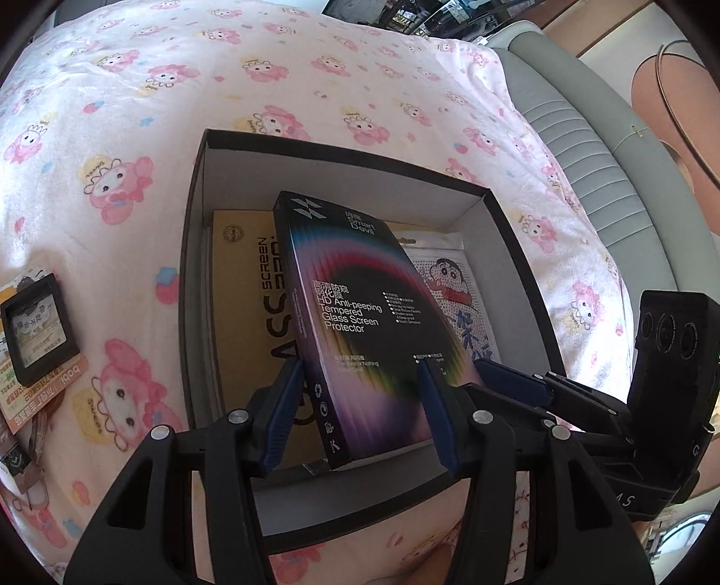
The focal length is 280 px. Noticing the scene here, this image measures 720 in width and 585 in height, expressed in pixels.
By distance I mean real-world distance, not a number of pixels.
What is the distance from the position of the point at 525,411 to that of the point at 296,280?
12.7 cm

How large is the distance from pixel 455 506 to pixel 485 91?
1093mm

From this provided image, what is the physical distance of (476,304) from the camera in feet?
0.95

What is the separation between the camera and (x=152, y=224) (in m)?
0.19

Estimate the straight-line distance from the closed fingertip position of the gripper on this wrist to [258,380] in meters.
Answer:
0.09

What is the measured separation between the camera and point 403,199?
270mm

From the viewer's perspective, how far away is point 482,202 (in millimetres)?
296

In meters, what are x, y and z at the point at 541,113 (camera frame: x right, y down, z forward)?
(0.635, -0.623, 0.645)

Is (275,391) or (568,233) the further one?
(568,233)

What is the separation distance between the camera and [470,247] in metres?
0.32

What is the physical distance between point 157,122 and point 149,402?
297mm

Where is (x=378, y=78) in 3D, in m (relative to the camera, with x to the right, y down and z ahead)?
(0.048, -0.507, 0.506)

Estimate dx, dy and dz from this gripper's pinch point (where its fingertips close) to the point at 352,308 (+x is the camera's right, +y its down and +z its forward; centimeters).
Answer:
(-0.2, -2.8, 0.6)

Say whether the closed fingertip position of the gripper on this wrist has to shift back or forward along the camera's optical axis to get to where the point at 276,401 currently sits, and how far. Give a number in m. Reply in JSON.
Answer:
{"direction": "back", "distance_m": 0.045}

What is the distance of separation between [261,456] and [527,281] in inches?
11.21

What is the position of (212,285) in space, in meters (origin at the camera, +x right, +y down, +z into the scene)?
(-0.110, -0.006, 0.191)

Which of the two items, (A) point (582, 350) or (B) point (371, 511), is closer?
(B) point (371, 511)

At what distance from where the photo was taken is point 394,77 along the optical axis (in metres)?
0.55

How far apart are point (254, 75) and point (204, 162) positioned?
29.8 centimetres

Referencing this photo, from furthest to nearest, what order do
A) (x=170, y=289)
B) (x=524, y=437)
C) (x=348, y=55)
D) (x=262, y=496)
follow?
(x=348, y=55) > (x=170, y=289) > (x=262, y=496) > (x=524, y=437)

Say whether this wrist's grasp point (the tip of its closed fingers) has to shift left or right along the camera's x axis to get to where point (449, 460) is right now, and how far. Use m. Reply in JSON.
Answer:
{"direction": "right", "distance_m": 0.027}

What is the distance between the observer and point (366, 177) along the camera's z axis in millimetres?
227

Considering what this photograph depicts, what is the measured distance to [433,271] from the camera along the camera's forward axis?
0.898 ft

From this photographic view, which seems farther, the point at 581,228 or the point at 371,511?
the point at 581,228

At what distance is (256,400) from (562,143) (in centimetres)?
100.8

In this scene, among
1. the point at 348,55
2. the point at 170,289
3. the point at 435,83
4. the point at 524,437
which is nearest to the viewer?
the point at 524,437

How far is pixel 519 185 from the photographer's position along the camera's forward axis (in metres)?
0.46
